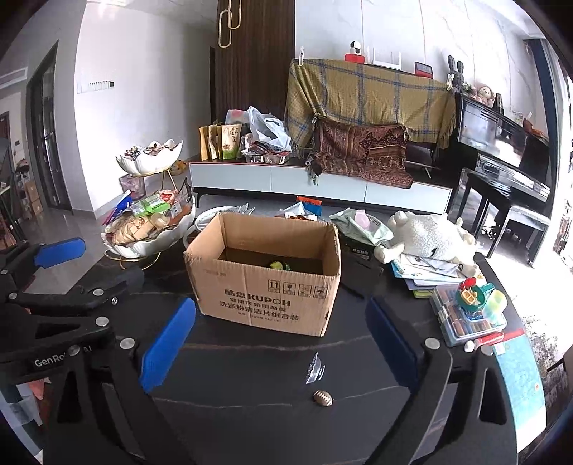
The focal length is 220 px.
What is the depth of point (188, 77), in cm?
253.6
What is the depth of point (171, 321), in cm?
8.4
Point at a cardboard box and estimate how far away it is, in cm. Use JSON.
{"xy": [249, 293], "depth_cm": 32.2}
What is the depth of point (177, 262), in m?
0.533
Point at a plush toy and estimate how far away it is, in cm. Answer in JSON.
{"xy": [430, 236], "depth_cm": 45.4}
